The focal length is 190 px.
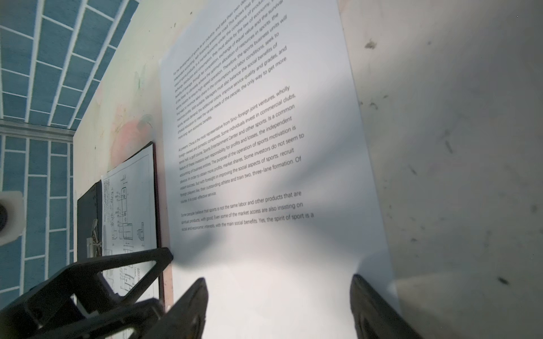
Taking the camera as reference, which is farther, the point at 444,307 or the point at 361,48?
the point at 361,48

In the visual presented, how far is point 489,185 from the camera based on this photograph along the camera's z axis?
0.07m

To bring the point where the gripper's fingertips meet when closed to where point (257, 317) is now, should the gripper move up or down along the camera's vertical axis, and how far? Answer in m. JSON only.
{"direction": "down", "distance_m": 0.040}

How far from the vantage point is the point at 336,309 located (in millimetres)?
99

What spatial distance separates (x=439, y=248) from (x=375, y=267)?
0.03 m

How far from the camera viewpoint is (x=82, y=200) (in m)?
0.47

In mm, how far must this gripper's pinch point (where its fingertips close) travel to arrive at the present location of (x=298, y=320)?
36

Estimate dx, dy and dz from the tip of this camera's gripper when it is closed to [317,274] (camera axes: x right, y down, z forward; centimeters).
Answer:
(2.4, 0.0, 1.2)

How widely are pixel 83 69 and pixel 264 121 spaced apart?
53.4 cm

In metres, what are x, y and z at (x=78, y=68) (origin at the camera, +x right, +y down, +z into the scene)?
(-0.427, -0.219, 0.411)

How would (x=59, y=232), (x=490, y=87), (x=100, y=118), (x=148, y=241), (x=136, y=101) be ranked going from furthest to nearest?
(x=59, y=232)
(x=100, y=118)
(x=136, y=101)
(x=148, y=241)
(x=490, y=87)

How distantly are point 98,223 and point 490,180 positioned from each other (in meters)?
0.53

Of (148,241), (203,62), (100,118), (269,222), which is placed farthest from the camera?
(100,118)

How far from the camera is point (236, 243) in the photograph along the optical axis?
0.473ft

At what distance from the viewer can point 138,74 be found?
279mm

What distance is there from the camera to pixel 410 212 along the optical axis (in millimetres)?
82

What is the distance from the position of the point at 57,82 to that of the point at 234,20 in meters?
0.55

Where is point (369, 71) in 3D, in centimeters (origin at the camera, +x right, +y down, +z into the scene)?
(4.6, -4.9, 9.4)

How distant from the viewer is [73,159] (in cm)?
61.8

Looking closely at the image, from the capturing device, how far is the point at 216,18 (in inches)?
6.68

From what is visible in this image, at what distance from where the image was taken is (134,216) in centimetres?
26.0

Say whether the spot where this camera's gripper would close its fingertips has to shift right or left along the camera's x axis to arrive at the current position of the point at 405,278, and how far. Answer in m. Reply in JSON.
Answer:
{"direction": "right", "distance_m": 0.057}

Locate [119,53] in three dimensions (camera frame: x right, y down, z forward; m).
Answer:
(-0.277, -0.204, 0.336)

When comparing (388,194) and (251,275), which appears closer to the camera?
(388,194)

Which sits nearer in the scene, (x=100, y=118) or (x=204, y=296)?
(x=204, y=296)

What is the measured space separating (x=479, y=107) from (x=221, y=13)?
0.19 metres

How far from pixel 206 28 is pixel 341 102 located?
0.518 ft
